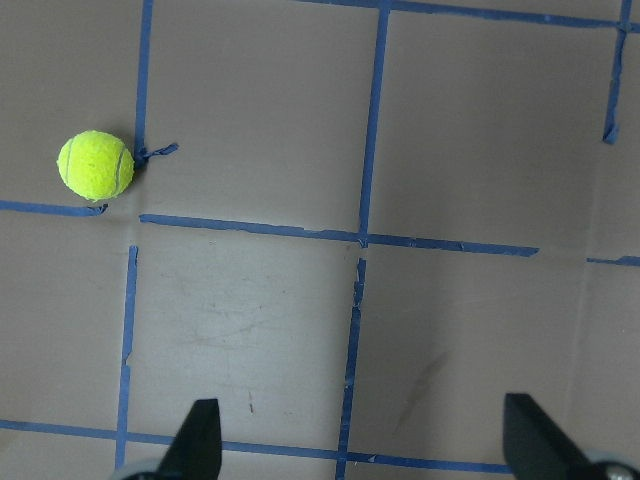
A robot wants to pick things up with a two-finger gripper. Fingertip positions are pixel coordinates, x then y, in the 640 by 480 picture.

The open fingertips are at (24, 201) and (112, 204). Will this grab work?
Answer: No

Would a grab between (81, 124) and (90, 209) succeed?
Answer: Yes

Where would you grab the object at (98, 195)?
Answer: [[94, 209], [105, 122]]

